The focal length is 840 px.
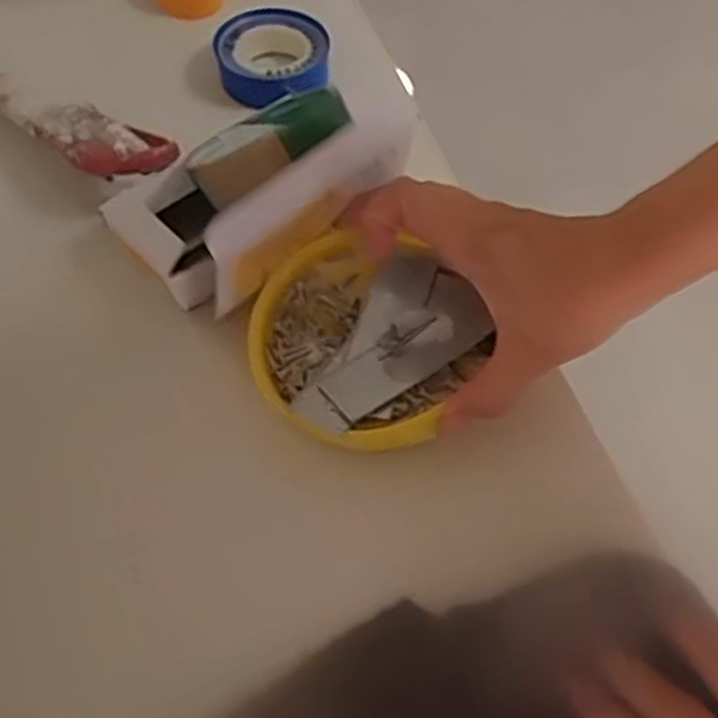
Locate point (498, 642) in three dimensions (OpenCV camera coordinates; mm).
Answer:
(55, 110, 331)

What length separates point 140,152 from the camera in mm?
426

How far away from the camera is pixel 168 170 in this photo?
0.43 metres

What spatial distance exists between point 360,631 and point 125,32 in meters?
0.49

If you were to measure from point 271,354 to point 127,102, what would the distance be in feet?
1.24

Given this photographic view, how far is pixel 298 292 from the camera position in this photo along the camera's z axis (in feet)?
1.37

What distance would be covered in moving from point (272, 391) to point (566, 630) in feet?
0.53

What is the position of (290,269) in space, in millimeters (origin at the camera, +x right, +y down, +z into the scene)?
(-33, -43, 405)

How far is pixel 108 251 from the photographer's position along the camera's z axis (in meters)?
0.46

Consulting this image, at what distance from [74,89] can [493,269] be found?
455 millimetres

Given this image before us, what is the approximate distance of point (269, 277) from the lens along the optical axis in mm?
398

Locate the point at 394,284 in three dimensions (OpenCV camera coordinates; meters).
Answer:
(0.017, -0.037, 0.408)

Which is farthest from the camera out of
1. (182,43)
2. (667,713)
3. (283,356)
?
(182,43)

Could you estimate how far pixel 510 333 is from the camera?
0.35 meters

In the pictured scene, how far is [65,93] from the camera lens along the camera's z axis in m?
0.66

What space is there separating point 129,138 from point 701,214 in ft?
0.91

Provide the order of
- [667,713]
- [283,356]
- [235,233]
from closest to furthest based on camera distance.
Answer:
1. [667,713]
2. [235,233]
3. [283,356]

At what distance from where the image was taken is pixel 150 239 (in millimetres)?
398

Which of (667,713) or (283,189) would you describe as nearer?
(667,713)

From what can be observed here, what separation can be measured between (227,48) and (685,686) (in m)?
0.42

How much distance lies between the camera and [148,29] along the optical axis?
63.7 cm

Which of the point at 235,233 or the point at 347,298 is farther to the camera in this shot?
the point at 347,298
